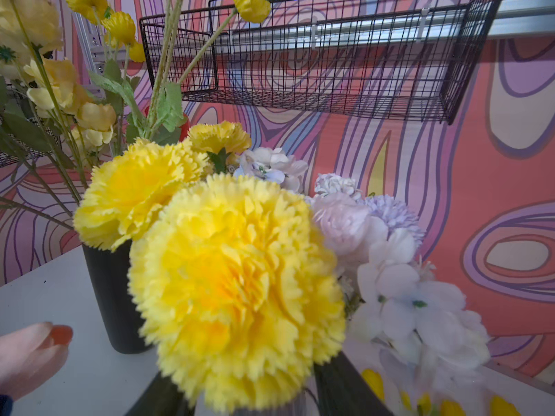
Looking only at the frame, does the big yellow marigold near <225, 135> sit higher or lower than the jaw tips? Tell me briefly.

The big yellow marigold near <225, 135> is higher in the frame.

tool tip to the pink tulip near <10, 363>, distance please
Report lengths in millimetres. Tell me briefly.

approx 133 millimeters

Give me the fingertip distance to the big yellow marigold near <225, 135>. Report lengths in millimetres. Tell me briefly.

My estimate: 186 millimeters.

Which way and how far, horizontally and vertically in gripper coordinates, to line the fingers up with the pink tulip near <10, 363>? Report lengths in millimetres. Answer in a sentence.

It's 128 millimeters left and 34 millimeters down.

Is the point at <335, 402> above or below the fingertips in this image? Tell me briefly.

The point at <335, 402> appears below the fingertips in the image.

